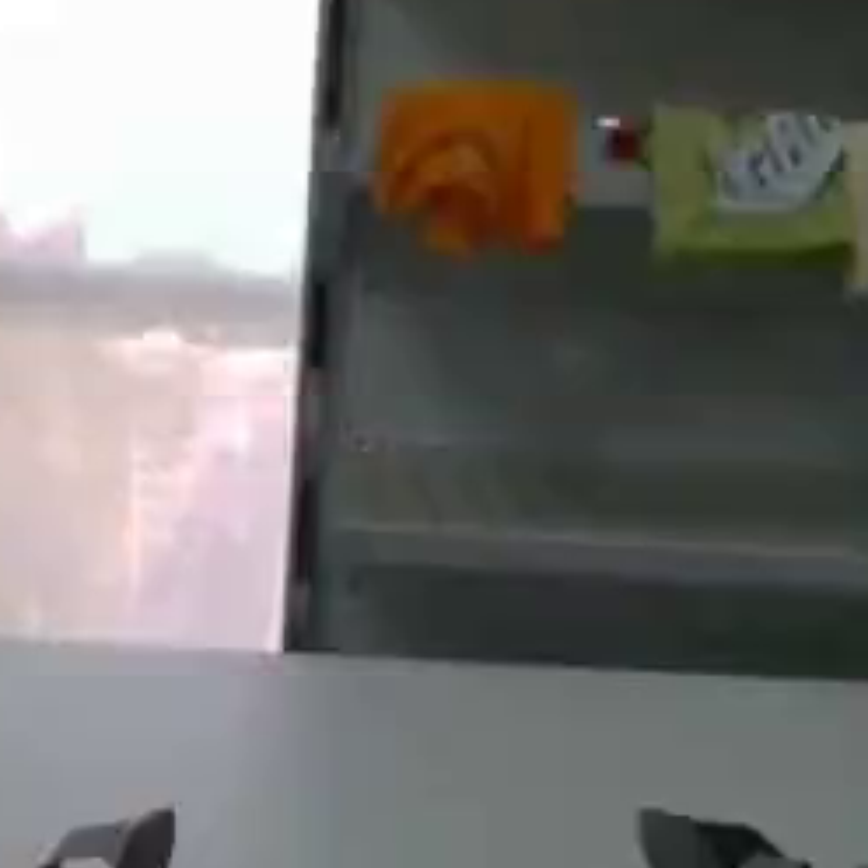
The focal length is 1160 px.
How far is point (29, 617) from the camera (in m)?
1.816
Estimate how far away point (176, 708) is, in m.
0.549
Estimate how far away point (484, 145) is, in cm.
106.9
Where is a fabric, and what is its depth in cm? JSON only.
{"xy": [474, 138], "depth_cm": 106.7}
